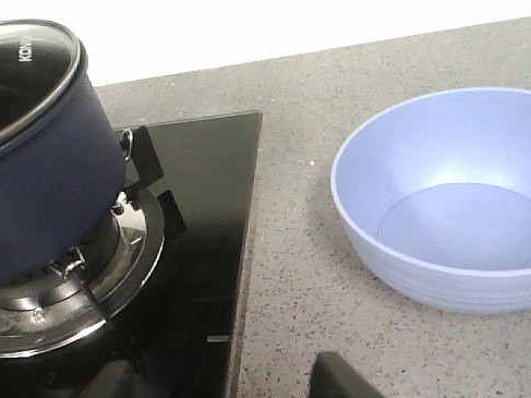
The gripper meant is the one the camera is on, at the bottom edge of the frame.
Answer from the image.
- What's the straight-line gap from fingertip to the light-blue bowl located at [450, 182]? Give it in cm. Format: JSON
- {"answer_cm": 29.5}
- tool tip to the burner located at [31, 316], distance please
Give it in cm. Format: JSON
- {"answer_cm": 28.2}
